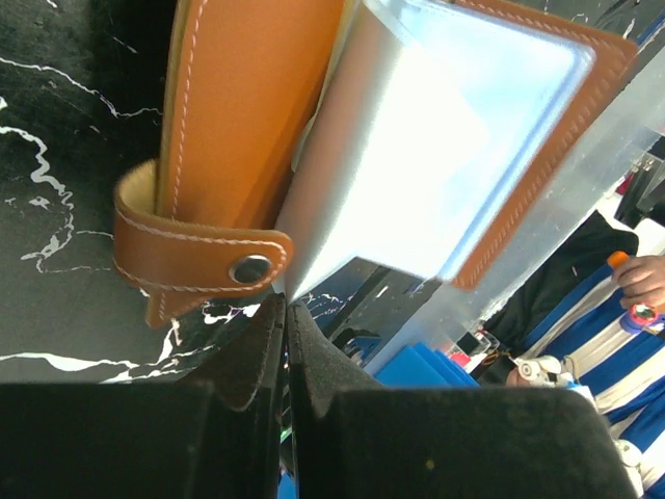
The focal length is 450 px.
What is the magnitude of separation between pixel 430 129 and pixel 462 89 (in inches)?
0.47

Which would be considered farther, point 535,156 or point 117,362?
point 117,362

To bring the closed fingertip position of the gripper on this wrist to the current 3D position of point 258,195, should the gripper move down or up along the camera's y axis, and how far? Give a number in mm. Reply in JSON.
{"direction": "up", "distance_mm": 34}

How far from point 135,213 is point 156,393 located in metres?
0.063

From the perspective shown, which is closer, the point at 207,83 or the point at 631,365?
the point at 207,83

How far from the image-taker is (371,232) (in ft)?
0.457

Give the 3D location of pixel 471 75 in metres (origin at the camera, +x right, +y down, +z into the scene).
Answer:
(0.034, -0.043, 0.114)

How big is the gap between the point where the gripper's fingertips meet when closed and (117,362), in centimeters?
7.7

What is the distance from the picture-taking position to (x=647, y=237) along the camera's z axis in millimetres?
1092

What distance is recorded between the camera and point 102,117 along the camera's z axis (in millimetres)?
103

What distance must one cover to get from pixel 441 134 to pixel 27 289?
0.402 ft

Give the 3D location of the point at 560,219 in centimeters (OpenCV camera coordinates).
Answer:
(30.1, -3.9, 62.4)

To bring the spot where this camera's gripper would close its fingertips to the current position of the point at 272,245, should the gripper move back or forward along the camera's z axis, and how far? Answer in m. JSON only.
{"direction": "back", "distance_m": 0.049}

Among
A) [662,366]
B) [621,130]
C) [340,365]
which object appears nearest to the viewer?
[340,365]

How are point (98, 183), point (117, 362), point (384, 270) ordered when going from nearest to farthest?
point (98, 183)
point (117, 362)
point (384, 270)

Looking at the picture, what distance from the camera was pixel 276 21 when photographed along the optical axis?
0.097 meters

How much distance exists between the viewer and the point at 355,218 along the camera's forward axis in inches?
5.18

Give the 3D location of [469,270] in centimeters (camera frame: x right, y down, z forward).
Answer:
(4.6, 0.7, 15.9)

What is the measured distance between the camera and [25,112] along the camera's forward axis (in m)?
0.090

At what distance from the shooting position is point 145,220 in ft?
0.284

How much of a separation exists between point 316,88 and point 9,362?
0.126 meters

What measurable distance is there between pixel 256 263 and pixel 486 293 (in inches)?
23.26

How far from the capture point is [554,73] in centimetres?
11.3

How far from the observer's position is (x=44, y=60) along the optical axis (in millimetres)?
87

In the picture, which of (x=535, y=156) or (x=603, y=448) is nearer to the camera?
(x=603, y=448)

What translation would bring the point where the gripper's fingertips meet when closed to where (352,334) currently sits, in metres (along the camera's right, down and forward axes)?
(0.031, 0.048, 0.210)

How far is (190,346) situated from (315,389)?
14.4cm
